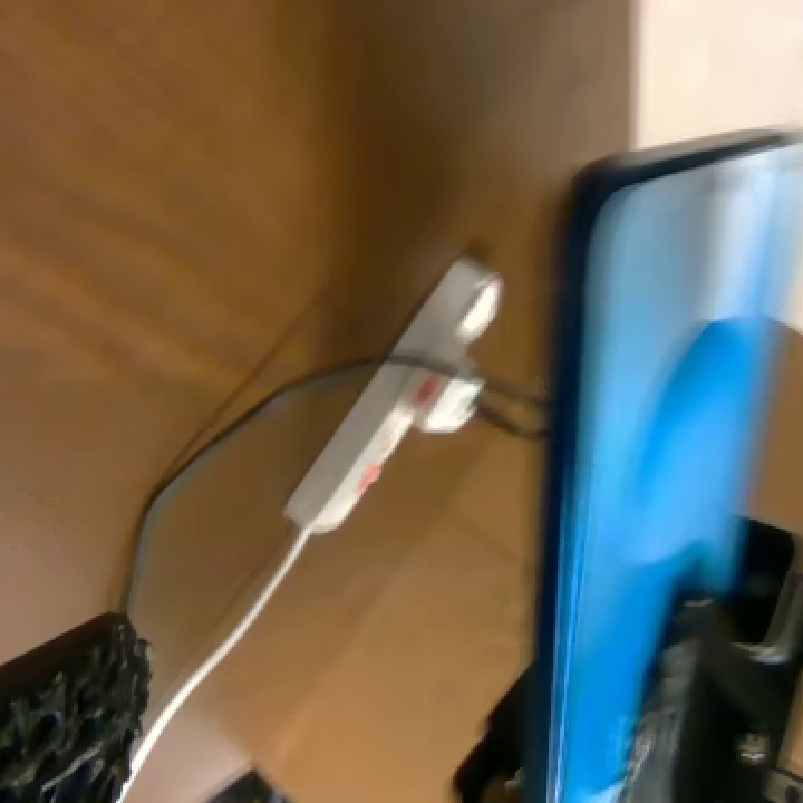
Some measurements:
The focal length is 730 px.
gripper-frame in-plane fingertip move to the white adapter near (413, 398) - 5.7 centimeters left, 12.7 centimeters down
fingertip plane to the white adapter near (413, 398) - 34.1 centimeters
